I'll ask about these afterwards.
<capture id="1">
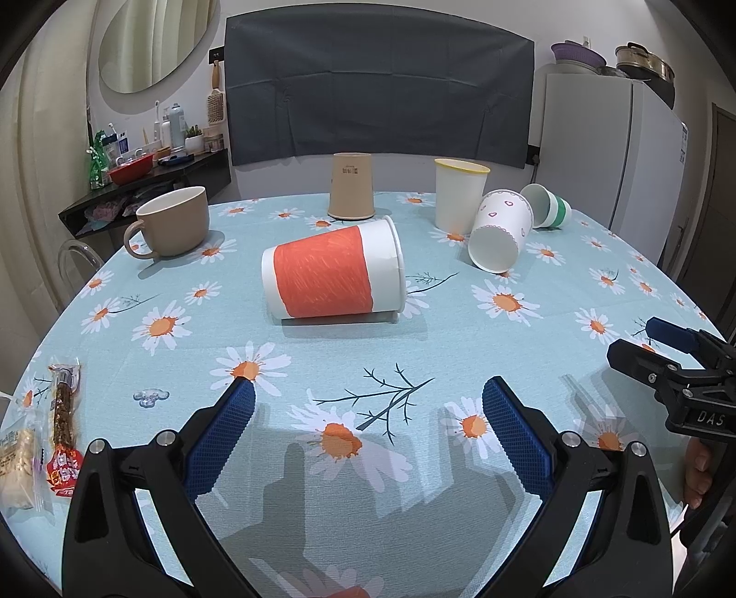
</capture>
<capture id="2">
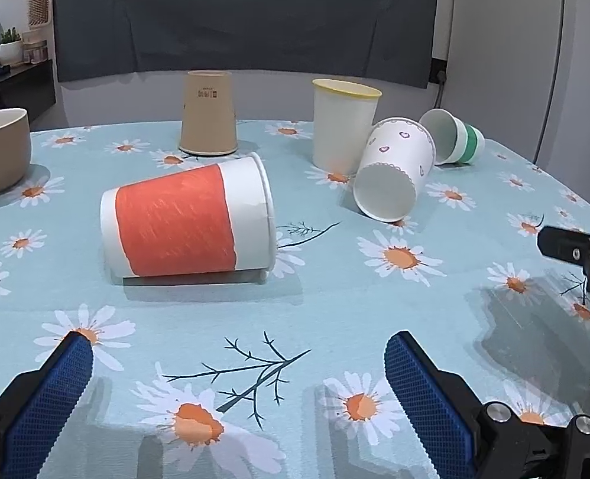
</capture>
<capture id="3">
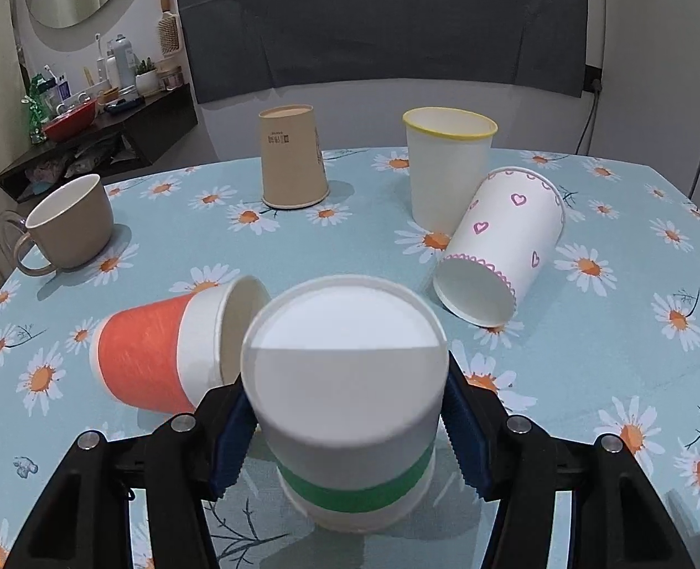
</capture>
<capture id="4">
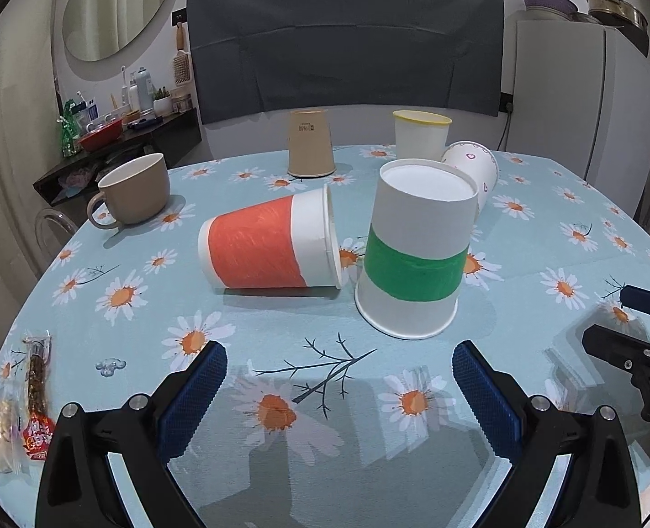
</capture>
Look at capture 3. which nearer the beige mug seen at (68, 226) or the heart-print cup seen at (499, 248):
The heart-print cup.
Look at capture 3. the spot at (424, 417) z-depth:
0.08 meters.
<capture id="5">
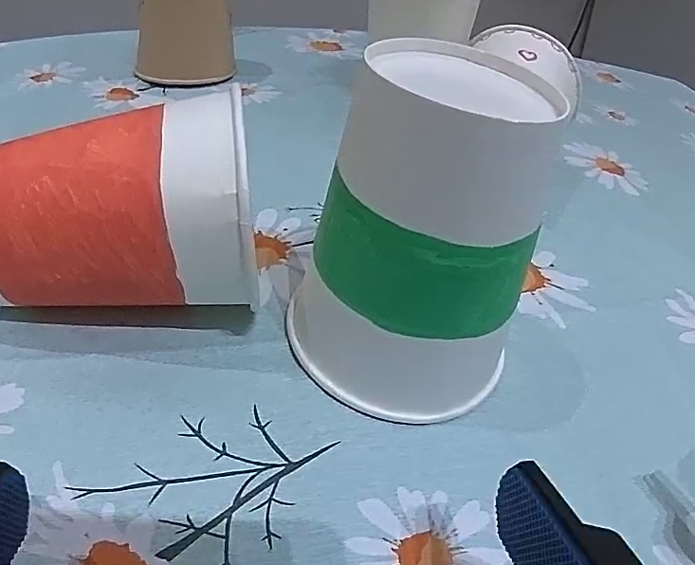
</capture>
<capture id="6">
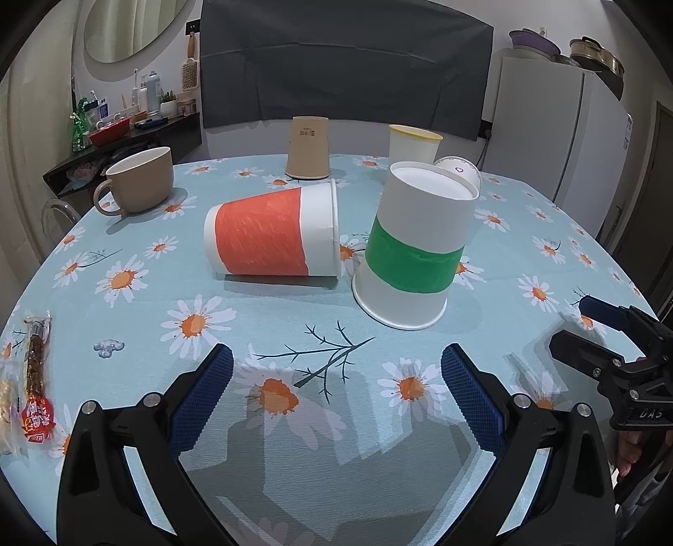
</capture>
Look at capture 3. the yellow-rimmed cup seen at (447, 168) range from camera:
0.23 meters.
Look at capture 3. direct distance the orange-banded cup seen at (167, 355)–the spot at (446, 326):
0.15 meters.
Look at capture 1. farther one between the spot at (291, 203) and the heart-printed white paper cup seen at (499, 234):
The spot at (291, 203).
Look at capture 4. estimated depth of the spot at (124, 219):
0.29 meters.
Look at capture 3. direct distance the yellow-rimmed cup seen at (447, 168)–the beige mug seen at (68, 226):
0.34 meters.
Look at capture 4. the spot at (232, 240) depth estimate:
0.17 meters.
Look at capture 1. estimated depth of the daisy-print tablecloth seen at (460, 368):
0.18 meters.
